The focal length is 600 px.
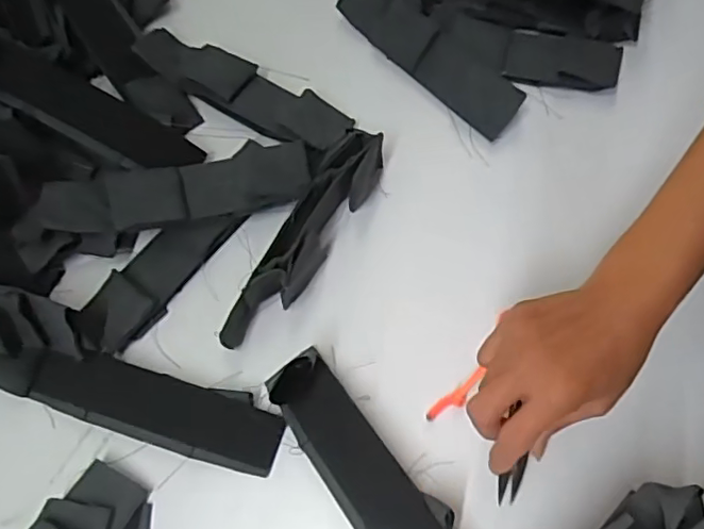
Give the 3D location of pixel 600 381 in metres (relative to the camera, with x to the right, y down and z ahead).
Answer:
(0.131, 0.062, 0.300)

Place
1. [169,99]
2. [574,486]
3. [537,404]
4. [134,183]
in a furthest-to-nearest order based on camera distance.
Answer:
[169,99] > [134,183] > [574,486] > [537,404]

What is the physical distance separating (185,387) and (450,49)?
0.345 metres

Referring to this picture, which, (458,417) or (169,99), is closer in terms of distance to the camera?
(458,417)

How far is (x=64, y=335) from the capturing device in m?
0.438

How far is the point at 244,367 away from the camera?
453 mm

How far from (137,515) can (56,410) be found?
100 millimetres

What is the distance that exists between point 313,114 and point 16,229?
0.799 ft

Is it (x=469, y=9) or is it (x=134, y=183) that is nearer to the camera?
(x=134, y=183)

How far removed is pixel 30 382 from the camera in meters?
0.456

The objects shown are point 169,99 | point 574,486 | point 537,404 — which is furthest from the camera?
point 169,99

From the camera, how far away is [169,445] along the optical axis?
421 millimetres

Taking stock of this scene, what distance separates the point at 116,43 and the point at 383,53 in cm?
23.8

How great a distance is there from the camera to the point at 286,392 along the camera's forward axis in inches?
15.56

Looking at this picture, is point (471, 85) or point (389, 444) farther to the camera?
point (471, 85)

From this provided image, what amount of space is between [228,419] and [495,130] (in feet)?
1.020

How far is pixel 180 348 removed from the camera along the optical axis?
1.534 feet

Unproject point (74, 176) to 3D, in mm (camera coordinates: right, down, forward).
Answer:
(-221, -70, 513)

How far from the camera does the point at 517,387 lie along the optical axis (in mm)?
311

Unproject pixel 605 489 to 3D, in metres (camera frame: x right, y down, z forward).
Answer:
(0.180, 0.159, 0.398)

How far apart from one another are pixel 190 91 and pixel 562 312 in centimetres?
38.3

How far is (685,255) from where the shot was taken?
30.4 centimetres

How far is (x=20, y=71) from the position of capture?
0.524 m
